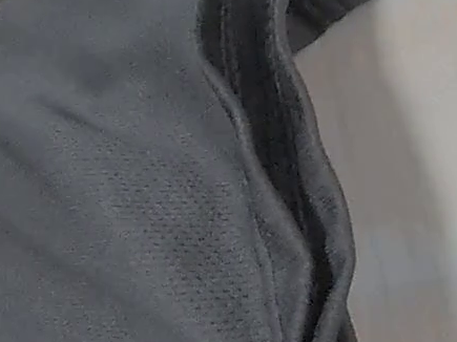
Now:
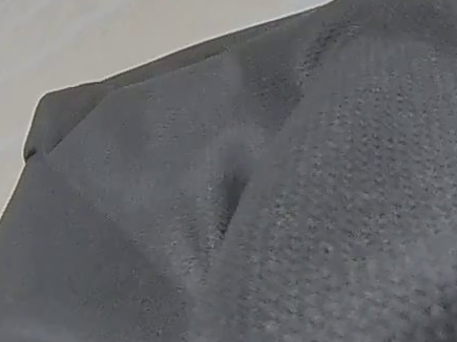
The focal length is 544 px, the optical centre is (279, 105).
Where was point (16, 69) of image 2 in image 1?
out of view
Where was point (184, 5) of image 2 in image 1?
out of view
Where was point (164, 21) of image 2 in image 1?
out of view
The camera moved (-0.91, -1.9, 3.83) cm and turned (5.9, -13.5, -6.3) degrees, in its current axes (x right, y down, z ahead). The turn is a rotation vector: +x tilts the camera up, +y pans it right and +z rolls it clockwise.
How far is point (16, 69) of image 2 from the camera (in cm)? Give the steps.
Same point in image 1: out of view, so can't triangulate
Depth by eye ≈ 43.1 cm
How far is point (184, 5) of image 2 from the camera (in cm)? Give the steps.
Same point in image 1: out of view, so can't triangulate
Depth by eye ≈ 26.4 cm
